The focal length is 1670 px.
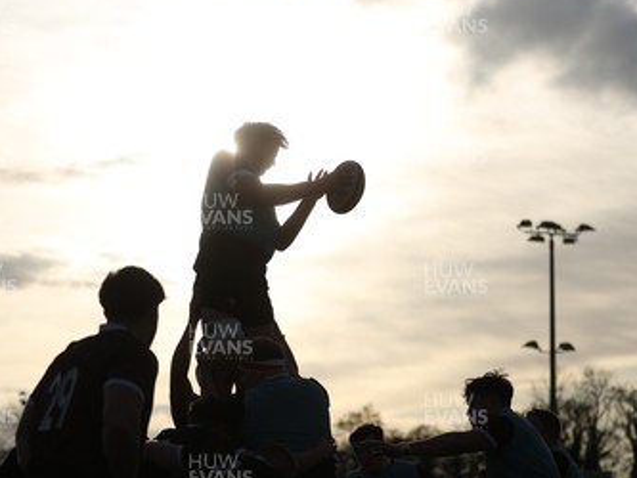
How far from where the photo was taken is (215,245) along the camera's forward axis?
11710 mm

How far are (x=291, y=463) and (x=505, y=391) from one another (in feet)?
7.69

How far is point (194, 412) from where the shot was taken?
9.84m

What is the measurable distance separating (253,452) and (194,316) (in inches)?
78.4

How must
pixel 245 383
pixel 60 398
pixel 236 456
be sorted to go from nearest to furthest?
pixel 60 398 < pixel 236 456 < pixel 245 383

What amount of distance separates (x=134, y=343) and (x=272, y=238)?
408 cm

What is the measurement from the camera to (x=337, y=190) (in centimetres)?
1132

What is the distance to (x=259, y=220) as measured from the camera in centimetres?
1163

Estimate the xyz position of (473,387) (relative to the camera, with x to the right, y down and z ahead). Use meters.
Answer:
(1.11, 1.06, 11.95)

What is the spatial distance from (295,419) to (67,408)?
3.25 m

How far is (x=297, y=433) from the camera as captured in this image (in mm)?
10603

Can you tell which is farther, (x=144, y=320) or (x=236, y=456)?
(x=236, y=456)

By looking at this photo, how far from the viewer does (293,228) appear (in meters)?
11.7

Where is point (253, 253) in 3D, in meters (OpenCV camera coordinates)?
(-0.46, 0.10, 11.73)

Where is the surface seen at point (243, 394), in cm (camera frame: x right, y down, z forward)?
(-48, 100, 1070)

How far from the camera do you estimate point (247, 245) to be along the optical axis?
11683 mm

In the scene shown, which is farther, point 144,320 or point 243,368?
point 243,368

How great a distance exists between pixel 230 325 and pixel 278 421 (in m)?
1.31

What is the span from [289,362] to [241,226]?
1.08 meters

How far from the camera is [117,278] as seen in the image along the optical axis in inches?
312

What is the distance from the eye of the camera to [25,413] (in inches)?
312

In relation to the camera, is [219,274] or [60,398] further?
[219,274]

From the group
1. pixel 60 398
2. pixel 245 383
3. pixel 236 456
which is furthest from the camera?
pixel 245 383
